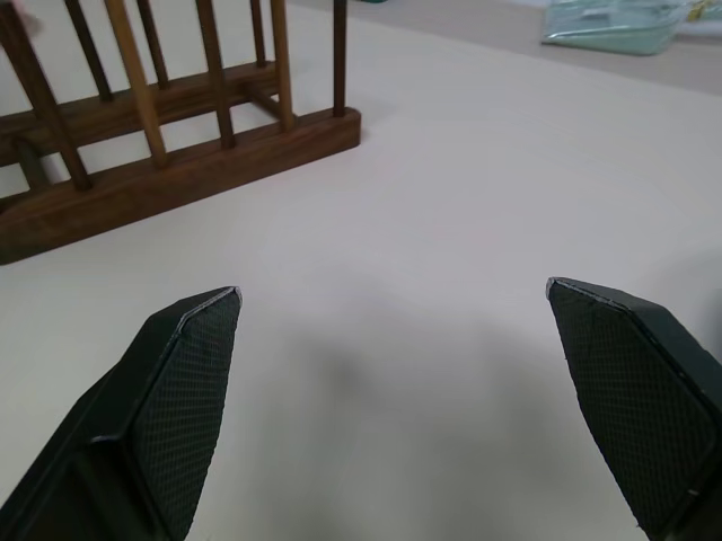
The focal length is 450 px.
From where this photo was taken, how far away is the rack located at column 158, row 134 in cm? Round it.
22

which of the spot at pixel column 32, row 136 and the spot at pixel column 588, row 37 does the camera see from farther away
spot at pixel column 588, row 37

Could you figure out which of the spot at pixel column 248, row 184 and the spot at pixel column 676, row 24 is farther away?
spot at pixel column 676, row 24

Tell me which of the spot at pixel column 239, row 134 and the spot at pixel column 660, row 445 is more distant from the lens.
spot at pixel column 239, row 134

How far would I have to move to get from the spot at pixel column 588, row 37 to the rack located at column 158, row 134 in a straight line in cm? Round it.
42

If I drew a straight line from the spot at pixel column 248, row 184 to the spot at pixel column 32, row 136, how long would it be in cm? Round it.
15

